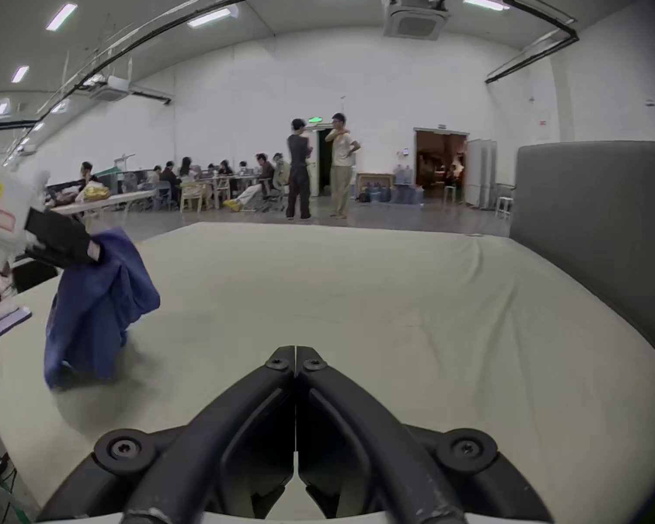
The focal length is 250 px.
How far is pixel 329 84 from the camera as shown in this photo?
5.810m

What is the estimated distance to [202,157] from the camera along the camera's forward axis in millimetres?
6993

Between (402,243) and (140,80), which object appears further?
(140,80)

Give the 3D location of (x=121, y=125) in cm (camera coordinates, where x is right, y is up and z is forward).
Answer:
(-854.5, 565.3, 676.5)

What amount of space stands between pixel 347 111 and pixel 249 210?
159.15 inches

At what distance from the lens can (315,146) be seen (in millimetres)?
6605

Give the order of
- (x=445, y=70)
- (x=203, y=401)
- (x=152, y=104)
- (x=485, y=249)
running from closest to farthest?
(x=203, y=401) < (x=485, y=249) < (x=445, y=70) < (x=152, y=104)

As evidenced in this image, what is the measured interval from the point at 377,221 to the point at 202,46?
784.7cm

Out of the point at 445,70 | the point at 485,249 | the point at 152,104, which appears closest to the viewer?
the point at 485,249

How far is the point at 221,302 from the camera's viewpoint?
581 mm

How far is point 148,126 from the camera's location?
6753mm

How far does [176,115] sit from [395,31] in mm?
7657

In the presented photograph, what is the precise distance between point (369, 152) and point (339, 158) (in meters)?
2.807

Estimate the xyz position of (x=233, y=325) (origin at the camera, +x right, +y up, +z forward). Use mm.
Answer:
(-197, -140, 492)

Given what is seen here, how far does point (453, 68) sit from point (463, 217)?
459.7 cm

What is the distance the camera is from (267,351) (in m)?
0.427

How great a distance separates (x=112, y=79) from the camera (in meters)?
3.135

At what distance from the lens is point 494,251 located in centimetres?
94.7

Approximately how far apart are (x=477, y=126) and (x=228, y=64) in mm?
7929

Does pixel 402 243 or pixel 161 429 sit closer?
pixel 161 429

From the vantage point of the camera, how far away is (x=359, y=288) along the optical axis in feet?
2.215

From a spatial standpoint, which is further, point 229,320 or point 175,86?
point 175,86

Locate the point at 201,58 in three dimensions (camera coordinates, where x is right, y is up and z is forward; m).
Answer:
(-4.122, 6.966, 5.699)
